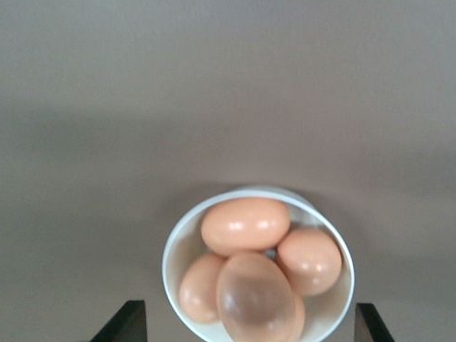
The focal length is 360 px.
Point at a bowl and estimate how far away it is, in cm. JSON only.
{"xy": [326, 308], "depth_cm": 23.6}
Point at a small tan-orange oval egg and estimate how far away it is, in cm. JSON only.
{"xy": [243, 224], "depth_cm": 21.7}
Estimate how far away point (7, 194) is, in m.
0.26
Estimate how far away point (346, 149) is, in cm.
23.5
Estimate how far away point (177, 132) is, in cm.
23.9
